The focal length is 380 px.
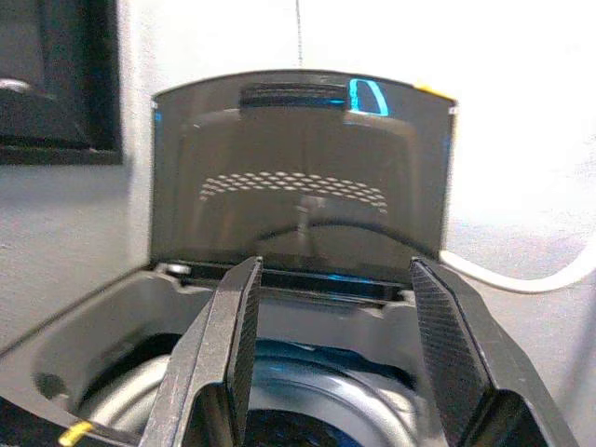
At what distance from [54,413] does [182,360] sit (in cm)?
38.4

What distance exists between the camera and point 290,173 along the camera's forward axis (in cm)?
52.2

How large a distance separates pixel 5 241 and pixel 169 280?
25.6 centimetres

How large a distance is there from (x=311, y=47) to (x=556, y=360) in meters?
0.670

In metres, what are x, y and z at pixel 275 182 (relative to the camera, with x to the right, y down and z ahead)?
(-0.032, -0.050, 0.527)

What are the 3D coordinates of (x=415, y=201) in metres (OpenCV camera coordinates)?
(0.153, -0.023, 0.492)

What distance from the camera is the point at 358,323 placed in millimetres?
501

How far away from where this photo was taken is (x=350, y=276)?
518 millimetres

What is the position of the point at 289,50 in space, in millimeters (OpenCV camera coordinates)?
(-16, -300, 670)

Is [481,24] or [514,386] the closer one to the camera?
[514,386]

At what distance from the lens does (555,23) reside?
58.1cm

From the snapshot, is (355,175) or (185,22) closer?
(355,175)

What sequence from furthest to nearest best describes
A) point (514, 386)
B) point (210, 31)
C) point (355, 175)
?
point (210, 31) → point (355, 175) → point (514, 386)

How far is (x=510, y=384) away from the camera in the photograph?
0.215ft

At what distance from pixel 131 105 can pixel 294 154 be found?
1.346ft

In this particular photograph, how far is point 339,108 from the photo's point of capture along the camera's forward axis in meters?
0.501

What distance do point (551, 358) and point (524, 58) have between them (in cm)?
48.9

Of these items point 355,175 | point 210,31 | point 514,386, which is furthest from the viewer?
point 210,31

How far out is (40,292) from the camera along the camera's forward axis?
60.2 cm

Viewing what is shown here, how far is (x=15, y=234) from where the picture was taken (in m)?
0.569

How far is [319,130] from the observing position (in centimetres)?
50.8

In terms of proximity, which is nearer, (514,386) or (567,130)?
(514,386)

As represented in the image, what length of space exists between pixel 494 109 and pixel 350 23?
0.915 feet
